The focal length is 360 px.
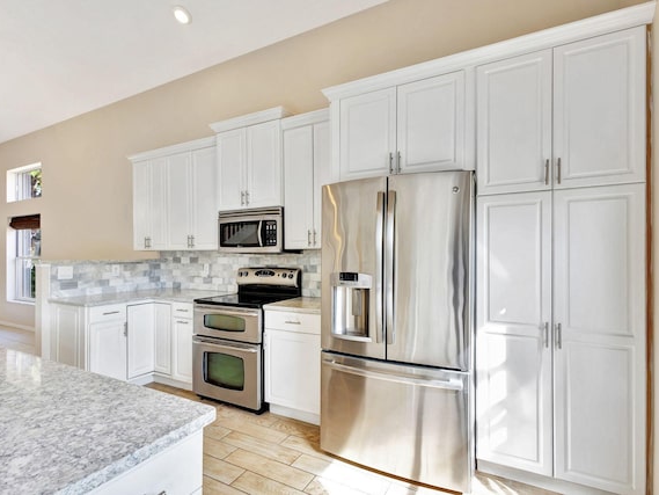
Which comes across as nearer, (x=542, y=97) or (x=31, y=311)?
(x=542, y=97)

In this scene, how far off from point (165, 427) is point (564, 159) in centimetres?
209

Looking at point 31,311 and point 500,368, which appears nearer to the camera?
point 500,368

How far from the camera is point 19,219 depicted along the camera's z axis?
6.12m

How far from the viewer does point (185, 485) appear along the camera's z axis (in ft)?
2.83

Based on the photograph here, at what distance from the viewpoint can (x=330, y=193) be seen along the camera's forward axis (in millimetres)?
2315

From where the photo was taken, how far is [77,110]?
511cm

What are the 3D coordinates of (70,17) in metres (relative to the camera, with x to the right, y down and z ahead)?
(-2.48, -2.20, 3.38)

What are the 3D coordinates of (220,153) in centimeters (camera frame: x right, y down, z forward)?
(-103, -89, 337)

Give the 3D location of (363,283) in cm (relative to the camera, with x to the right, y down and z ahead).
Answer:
(20, 22, 216)

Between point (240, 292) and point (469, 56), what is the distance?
2.75m

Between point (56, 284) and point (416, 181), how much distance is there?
3389 millimetres

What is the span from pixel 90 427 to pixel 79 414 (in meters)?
0.09

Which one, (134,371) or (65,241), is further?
(65,241)

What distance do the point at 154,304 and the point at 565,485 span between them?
3.46m

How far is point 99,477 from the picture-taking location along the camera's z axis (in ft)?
2.10

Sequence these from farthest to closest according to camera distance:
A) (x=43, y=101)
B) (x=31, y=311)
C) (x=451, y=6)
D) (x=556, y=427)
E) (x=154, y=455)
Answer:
(x=31, y=311) → (x=43, y=101) → (x=451, y=6) → (x=556, y=427) → (x=154, y=455)

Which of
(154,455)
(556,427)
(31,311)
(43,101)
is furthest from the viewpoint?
(31,311)

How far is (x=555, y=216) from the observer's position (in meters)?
1.89

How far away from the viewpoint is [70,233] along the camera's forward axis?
5.29 m

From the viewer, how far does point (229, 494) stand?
77.4 inches

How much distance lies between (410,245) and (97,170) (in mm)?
4848

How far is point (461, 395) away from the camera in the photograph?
1.94 metres
